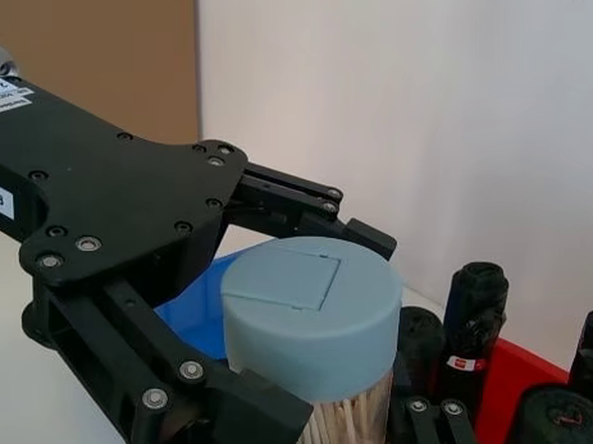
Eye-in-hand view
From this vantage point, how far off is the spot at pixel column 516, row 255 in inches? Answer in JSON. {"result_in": 20.2}
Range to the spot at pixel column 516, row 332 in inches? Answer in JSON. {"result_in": 21.0}
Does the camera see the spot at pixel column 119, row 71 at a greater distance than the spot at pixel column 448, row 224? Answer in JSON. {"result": true}
